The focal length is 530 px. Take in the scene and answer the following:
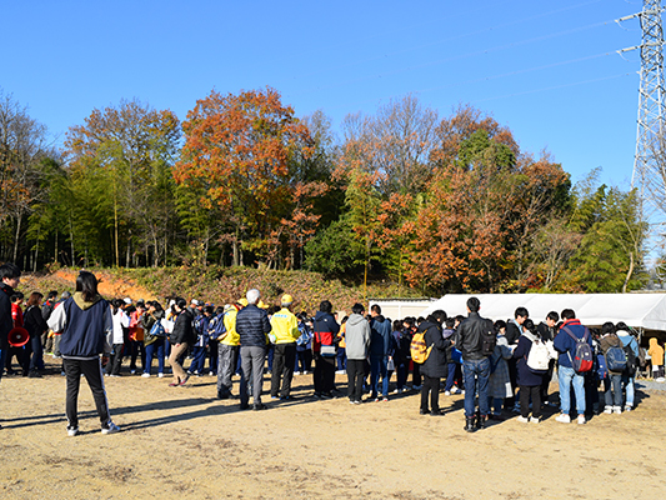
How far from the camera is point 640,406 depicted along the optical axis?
9.68 m

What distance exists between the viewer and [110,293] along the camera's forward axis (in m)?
26.9

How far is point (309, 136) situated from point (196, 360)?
19.9m

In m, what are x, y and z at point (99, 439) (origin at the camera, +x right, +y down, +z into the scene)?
(-2.48, 2.01, 5.58)

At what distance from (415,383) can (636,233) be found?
1843 cm

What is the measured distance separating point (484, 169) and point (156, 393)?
23954 mm

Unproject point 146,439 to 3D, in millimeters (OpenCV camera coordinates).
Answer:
(-2021, 2054, 5717)

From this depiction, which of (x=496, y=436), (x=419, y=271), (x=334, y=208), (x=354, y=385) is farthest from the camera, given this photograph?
(x=334, y=208)

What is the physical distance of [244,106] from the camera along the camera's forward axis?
27.6 metres

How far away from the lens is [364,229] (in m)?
30.0

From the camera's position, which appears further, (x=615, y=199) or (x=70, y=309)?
(x=615, y=199)

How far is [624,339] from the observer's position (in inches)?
360

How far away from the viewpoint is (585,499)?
14.7 feet

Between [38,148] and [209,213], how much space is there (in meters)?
9.39

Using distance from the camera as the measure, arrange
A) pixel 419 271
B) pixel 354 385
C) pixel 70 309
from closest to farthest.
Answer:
pixel 70 309
pixel 354 385
pixel 419 271

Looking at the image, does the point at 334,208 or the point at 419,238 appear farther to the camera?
the point at 334,208

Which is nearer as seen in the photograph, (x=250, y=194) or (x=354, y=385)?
(x=354, y=385)

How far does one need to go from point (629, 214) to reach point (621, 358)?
19.4 metres

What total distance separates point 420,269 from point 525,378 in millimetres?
19550

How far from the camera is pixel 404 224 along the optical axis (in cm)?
2779

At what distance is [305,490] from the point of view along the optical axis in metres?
4.39

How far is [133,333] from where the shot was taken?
1126 centimetres

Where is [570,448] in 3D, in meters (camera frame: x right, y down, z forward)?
(2.83, 2.36, 6.33)
